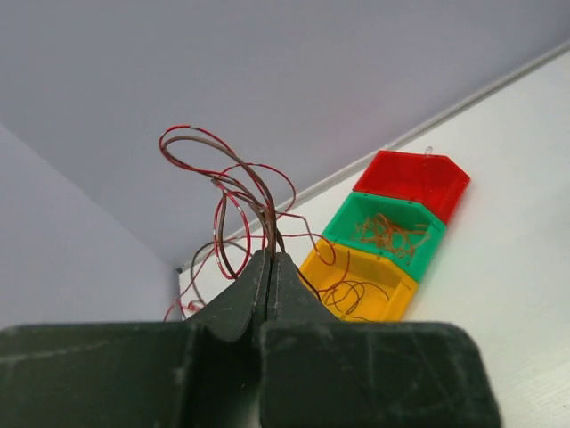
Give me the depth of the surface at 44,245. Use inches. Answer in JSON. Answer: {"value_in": 21}
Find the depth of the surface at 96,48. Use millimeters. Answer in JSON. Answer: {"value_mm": 559}
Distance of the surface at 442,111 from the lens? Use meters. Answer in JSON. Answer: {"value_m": 0.84}
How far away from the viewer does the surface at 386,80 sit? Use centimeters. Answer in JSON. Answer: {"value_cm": 76}
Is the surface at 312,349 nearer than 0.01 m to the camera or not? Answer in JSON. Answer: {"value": false}
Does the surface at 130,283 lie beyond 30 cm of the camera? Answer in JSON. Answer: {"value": true}
